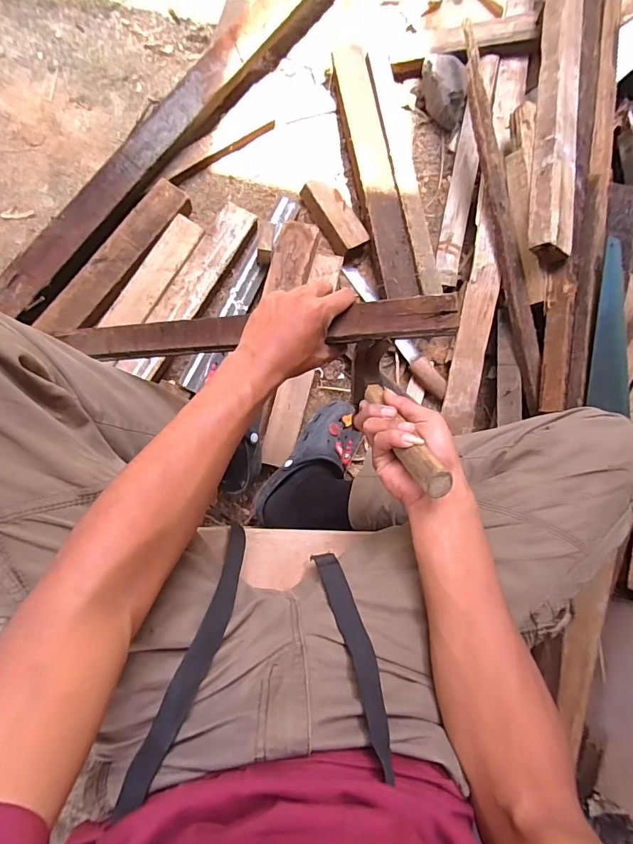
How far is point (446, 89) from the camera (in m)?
0.84
